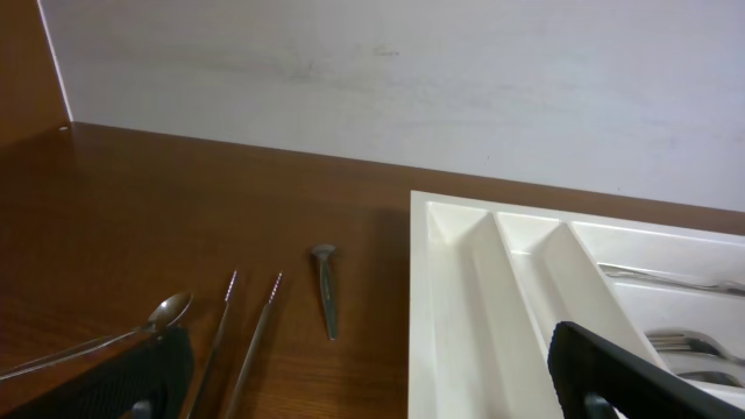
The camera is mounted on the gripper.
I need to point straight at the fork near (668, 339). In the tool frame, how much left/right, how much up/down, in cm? right: 26.5 cm, then down: 17.9 cm
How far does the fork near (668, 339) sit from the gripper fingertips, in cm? 36.7 cm
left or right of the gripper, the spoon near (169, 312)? left
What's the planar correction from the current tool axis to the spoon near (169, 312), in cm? left: 16.5 cm, then down: 13.5 cm
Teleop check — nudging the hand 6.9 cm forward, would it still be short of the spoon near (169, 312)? yep
